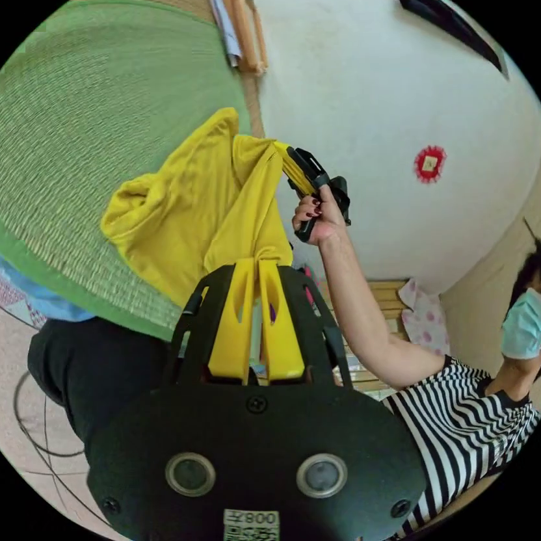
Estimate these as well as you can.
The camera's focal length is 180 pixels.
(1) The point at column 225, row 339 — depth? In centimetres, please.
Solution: 7.2 centimetres
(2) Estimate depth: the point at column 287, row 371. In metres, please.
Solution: 0.064 metres
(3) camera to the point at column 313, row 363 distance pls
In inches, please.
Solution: 2.6 inches
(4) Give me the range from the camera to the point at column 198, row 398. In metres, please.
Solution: 0.047 metres
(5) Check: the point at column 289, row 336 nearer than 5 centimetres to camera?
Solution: no
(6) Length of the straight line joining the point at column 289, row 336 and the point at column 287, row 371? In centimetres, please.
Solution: 1.6 centimetres
